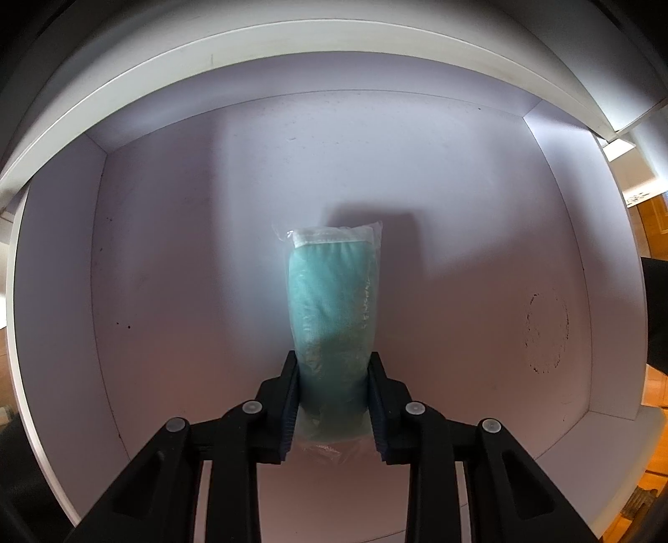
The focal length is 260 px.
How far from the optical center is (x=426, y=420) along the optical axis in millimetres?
65

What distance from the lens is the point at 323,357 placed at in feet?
0.309

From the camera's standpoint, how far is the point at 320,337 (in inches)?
3.69

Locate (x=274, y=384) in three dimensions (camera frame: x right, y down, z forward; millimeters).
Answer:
(-20, 34, 85)

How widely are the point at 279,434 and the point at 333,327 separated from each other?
43mm

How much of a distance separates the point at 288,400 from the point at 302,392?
0.019 meters

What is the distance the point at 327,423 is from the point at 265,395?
34 mm

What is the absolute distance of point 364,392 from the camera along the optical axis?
9.8 cm

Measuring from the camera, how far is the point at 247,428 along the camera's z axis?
0.203ft

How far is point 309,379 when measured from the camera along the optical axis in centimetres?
9.5

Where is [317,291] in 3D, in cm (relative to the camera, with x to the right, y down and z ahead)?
(-0.5, 0.1, 9.2)

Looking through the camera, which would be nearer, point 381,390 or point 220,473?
point 220,473

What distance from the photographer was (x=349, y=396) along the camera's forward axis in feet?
0.317

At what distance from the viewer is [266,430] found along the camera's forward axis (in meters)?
0.065

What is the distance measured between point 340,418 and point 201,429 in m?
0.056

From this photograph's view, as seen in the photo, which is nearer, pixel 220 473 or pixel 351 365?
pixel 220 473

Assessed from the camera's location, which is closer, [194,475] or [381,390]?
[194,475]
